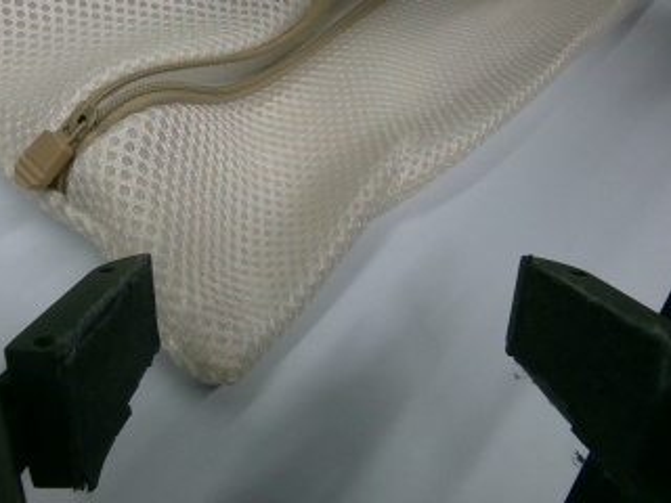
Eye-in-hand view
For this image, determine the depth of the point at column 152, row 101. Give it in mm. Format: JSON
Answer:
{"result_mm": 133}
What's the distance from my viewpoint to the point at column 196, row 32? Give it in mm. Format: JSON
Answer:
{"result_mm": 160}
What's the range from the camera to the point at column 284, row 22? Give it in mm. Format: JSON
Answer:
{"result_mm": 177}
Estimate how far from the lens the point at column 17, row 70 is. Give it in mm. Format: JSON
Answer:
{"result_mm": 140}
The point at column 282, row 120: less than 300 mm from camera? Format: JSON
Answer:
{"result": true}
